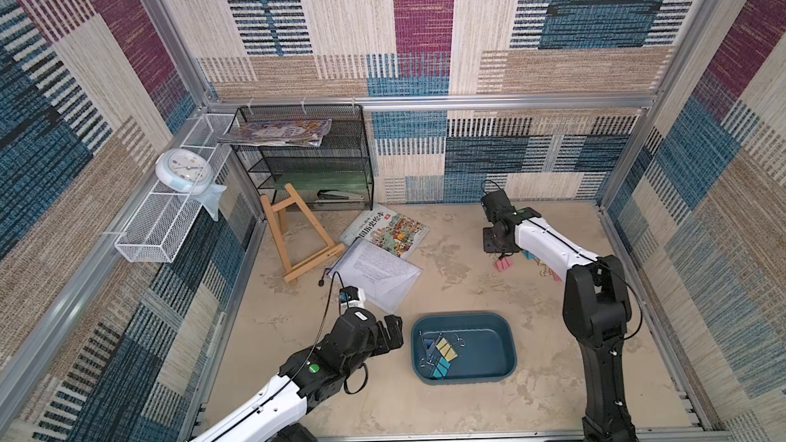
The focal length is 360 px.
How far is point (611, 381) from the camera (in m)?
0.620
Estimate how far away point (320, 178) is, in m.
1.134
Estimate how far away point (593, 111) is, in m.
1.008
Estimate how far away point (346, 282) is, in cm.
103.7
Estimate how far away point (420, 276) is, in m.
1.040
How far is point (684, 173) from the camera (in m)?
0.889
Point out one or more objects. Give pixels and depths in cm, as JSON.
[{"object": "teal plastic storage box", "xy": [493, 359], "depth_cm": 89.3}, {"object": "magazine on shelf top", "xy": [302, 133], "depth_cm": 88.3}, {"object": "black wire shelf rack", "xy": [333, 175], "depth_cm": 111.2}, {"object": "wooden easel stand", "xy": [334, 250], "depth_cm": 105.0}, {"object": "colourful picture book", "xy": [399, 234], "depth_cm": 113.9}]
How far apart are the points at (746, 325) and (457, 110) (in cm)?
82.3
